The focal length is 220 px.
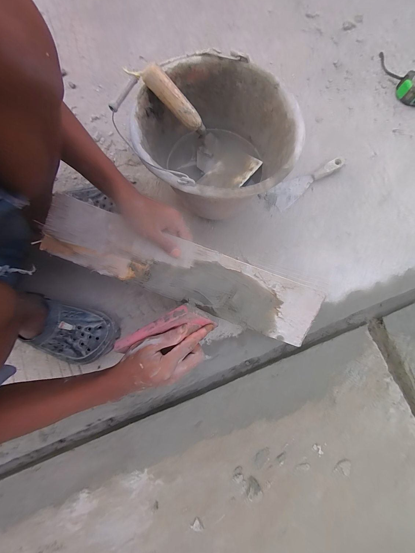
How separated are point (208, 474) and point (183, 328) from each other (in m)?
0.324

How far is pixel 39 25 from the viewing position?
0.161m

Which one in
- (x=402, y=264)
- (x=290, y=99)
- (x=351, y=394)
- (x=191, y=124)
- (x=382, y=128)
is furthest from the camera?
(x=382, y=128)

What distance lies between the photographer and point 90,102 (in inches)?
22.92

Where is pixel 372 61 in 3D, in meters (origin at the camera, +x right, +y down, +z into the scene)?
(0.495, -0.648, 0.625)

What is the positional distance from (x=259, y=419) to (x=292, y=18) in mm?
1121

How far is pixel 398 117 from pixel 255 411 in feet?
2.816

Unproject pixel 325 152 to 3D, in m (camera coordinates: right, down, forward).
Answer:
(0.311, -0.327, 0.557)

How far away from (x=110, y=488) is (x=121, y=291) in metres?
0.380

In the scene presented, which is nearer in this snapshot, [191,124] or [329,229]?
[191,124]

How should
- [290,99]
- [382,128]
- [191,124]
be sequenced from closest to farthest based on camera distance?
[290,99] → [191,124] → [382,128]

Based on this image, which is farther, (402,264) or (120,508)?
(402,264)

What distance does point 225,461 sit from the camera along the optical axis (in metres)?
0.435

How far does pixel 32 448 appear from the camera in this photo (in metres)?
0.466

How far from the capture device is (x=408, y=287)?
51.2 centimetres

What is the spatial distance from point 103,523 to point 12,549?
163 millimetres

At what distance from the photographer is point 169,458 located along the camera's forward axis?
0.443 metres

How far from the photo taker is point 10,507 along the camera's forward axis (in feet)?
1.429

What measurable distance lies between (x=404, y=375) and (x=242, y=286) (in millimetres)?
432

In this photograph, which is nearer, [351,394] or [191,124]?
[191,124]

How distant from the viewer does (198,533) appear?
0.409 metres

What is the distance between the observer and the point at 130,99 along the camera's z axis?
576 mm

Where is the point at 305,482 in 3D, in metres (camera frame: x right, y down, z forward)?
(0.186, 0.390, 0.421)
